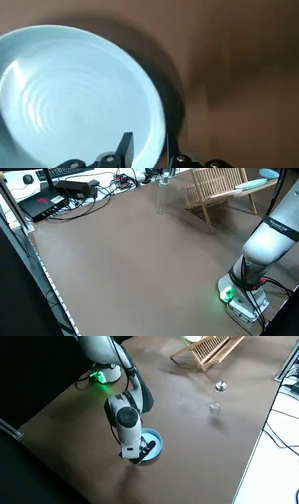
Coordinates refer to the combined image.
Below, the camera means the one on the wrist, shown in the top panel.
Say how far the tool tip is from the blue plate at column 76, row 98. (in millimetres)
89
